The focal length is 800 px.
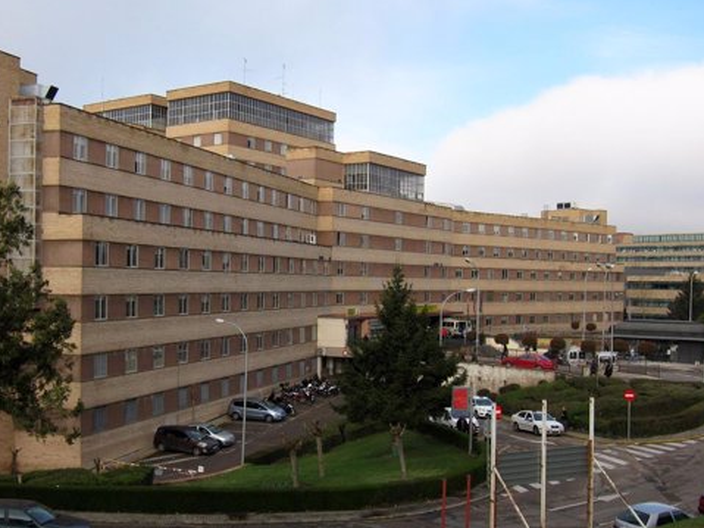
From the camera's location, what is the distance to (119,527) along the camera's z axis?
89.2 ft

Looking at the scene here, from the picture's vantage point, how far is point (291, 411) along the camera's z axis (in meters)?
55.9

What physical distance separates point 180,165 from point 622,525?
35.3m

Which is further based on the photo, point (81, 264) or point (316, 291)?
point (316, 291)

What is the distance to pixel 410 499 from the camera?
103 ft

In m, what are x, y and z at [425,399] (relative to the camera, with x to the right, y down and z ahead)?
(3.29, 6.08, 35.96)

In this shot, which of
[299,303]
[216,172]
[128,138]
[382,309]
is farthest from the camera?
[299,303]

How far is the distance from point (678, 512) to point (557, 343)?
54954mm

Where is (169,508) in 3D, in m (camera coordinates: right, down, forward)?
(-6.66, 8.92, 28.59)

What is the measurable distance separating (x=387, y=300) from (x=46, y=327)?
2216 centimetres

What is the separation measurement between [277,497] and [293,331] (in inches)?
1487

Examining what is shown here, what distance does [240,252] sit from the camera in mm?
58093

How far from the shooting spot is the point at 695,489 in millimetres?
34509

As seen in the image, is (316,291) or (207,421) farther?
(316,291)

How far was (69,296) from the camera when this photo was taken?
39572mm

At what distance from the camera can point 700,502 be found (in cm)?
2758

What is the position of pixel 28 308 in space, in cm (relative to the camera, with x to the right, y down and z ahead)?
(-710, 96, 1718)

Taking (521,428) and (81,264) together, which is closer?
(81,264)

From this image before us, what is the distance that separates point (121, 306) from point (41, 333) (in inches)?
1041

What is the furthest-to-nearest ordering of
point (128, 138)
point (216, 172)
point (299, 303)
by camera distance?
point (299, 303) → point (216, 172) → point (128, 138)

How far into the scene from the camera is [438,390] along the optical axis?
1423 inches

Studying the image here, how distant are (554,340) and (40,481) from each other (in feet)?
190

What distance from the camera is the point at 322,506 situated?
97.5ft
